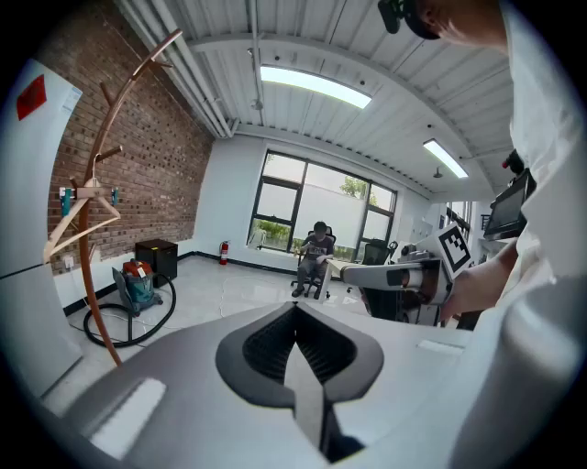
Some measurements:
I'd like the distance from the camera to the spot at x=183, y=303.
118 cm
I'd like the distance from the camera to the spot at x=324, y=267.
206 cm
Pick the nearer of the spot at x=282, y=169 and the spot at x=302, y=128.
the spot at x=302, y=128
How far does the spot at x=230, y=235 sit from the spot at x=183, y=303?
172 cm
